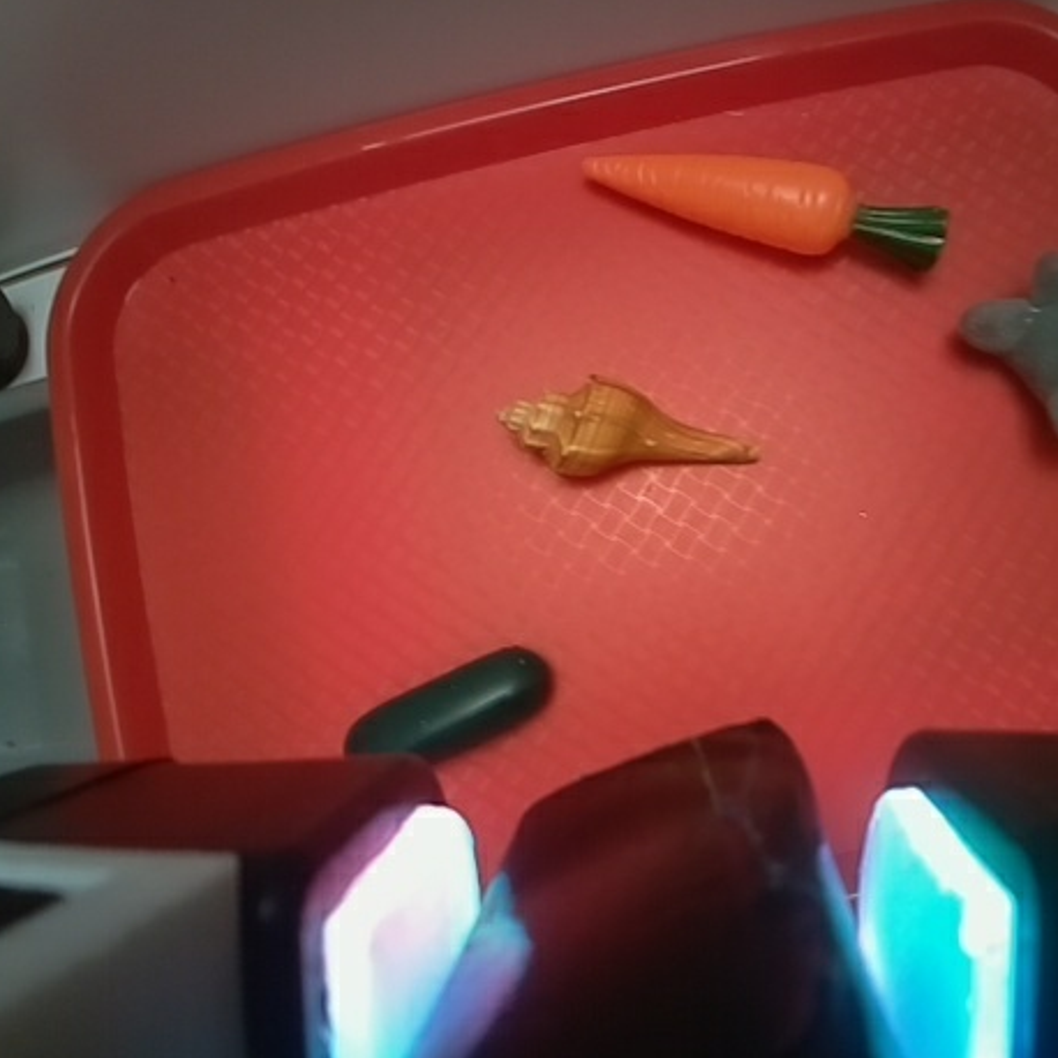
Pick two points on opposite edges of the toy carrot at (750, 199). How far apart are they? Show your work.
True size ≈ 12.6 cm
Opposite edges: (584, 171), (946, 232)
Size in the image = √((946 − 584)² + (232 − 171)²) = 367 px
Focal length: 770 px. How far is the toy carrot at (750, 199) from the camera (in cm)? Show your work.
Distance = focal length × true size ÷ size in the image = 770 × 12.6 ÷ 367 = 26.4 cm
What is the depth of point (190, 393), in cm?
26.8
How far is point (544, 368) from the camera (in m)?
0.27
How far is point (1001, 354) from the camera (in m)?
0.25
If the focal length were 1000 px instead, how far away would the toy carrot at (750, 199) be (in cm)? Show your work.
Distance = focal length × true size ÷ size in the image = 1000 × 12.6 ÷ 367 = 34.3 cm
